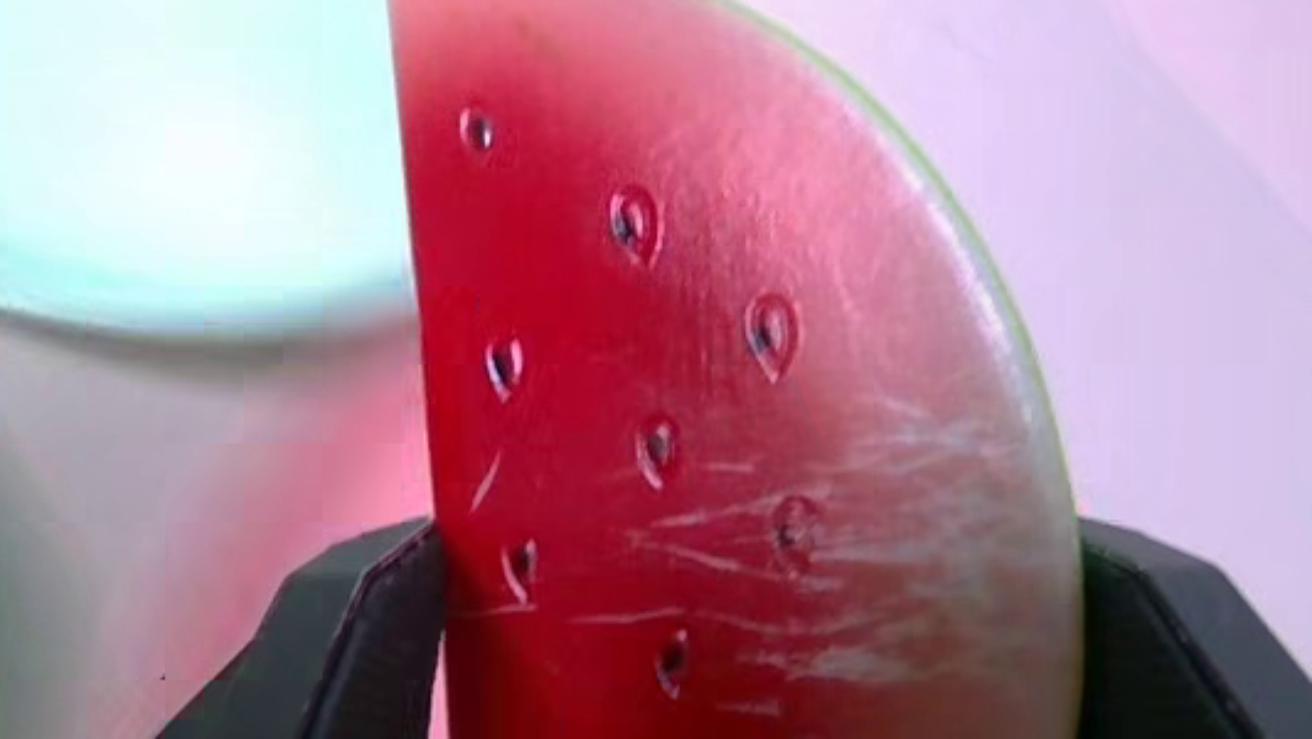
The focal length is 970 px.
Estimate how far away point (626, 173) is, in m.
0.082
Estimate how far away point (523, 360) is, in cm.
8.9
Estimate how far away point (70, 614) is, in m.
0.153
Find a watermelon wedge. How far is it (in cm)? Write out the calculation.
Pixel: (754, 508)
Opposite edges: (441, 529), (1067, 482)
Size in pixels = √((1067 − 441)² + (529 − 482)²) = 628 px
Real size ≈ 5.5 cm
Depth = focal length × real size / size in pixels = 970 × 5.5 / 628 = 8.5 cm
